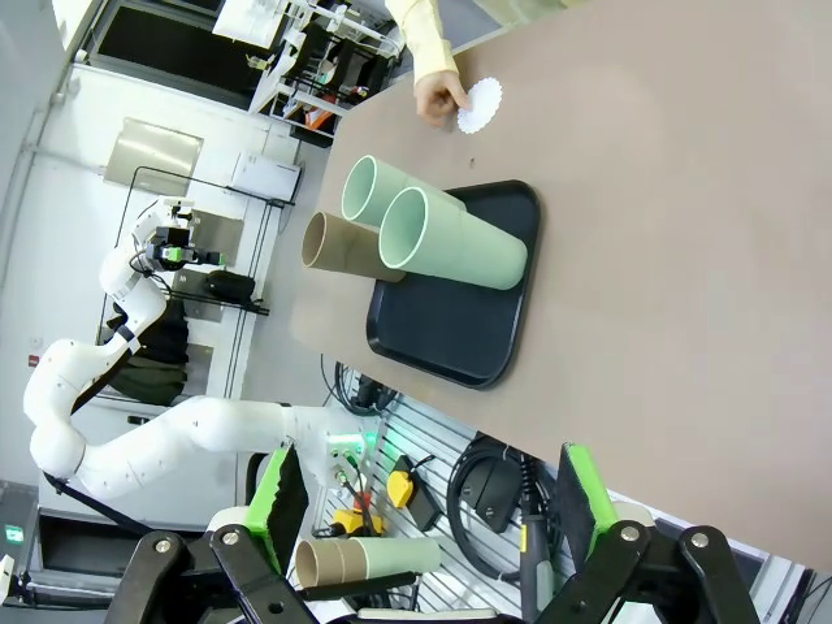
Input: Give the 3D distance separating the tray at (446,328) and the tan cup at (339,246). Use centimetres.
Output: roughly 19.2 centimetres
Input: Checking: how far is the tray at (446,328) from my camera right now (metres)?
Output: roughly 0.642 metres
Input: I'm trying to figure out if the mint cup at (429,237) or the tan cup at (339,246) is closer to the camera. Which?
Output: the mint cup
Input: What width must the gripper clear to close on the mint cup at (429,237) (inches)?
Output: roughly 2.9 inches
